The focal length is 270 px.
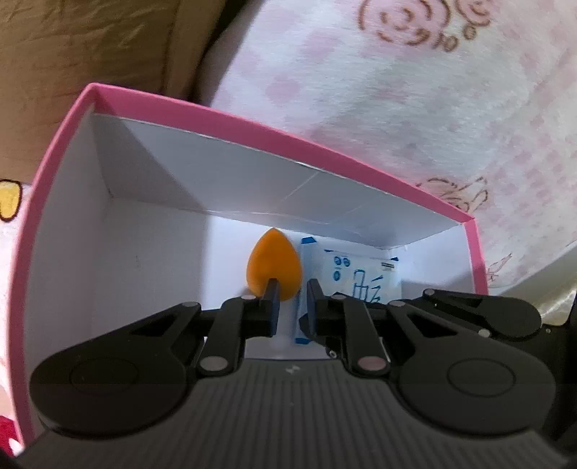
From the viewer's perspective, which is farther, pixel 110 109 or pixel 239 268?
pixel 239 268

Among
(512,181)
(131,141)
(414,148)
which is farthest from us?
(512,181)

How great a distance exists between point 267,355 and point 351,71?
189mm

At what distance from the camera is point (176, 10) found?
0.254 feet

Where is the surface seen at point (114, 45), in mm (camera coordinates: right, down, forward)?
(-71, -71, 72)

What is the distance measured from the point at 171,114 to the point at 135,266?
11.0 centimetres

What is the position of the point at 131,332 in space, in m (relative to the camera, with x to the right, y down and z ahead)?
(-0.050, 0.034, 0.068)

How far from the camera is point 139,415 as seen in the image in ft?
0.119

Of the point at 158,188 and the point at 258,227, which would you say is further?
the point at 258,227

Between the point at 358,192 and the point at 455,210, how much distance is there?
3.75 inches

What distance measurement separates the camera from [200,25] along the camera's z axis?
98 millimetres

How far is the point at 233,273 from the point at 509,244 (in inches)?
12.71

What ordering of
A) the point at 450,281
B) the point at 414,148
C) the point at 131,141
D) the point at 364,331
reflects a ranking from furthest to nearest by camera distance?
the point at 450,281 > the point at 414,148 > the point at 131,141 > the point at 364,331

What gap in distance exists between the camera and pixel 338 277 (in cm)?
20.8

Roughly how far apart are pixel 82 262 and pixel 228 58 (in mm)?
139

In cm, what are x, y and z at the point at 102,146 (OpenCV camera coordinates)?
(-9.5, -3.9, 10.7)

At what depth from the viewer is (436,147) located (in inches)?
5.61

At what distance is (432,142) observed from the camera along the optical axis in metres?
0.139

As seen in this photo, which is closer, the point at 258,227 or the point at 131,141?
the point at 131,141

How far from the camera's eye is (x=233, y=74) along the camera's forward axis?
0.127m

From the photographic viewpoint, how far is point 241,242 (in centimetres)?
20.3

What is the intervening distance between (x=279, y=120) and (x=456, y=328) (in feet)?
0.397

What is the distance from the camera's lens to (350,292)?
213mm
